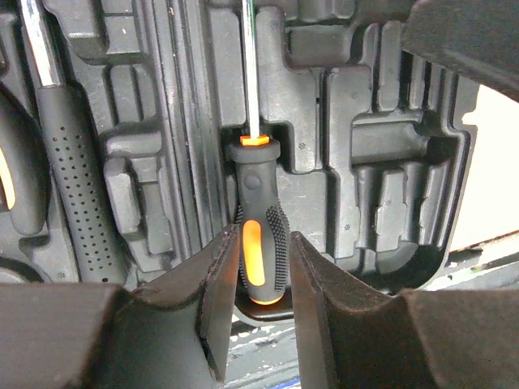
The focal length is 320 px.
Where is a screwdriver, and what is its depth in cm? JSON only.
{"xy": [263, 262], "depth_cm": 16.9}
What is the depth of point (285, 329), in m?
0.231
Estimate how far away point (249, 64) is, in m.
0.144
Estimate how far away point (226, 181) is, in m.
0.161
